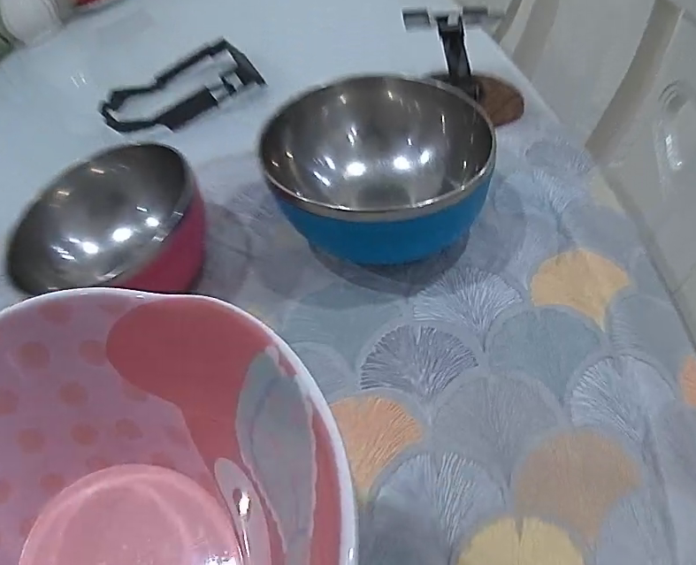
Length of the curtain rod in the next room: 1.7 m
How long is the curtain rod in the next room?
The curtain rod in the next room is 1.7 m long.
Let me check the distance from the small black stand at pixel (455,44) to the point at (384,252). Use a full sentence.
Measured point to point, the small black stand at pixel (455,44) and the point at (384,252) are 21.6 cm apart.
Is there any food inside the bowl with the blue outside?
No, it's empty.
how far away is the small black stand at pixel (455,44) from the camera in this shot
Use a full sentence.
The camera sees the small black stand at pixel (455,44) at a depth of 38.0 cm.
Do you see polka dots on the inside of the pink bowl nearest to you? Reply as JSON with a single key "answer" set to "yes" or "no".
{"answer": "yes"}
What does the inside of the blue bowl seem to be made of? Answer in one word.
Metal
